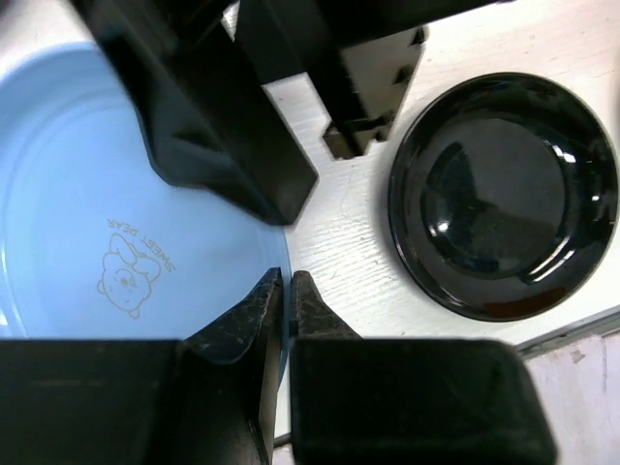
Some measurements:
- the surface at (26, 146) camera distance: 7.4 inches.
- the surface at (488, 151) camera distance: 9.2 inches.
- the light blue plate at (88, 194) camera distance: 7.4 inches.
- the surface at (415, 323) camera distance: 9.7 inches.
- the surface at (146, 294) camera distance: 7.2 inches.
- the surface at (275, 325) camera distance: 4.4 inches.
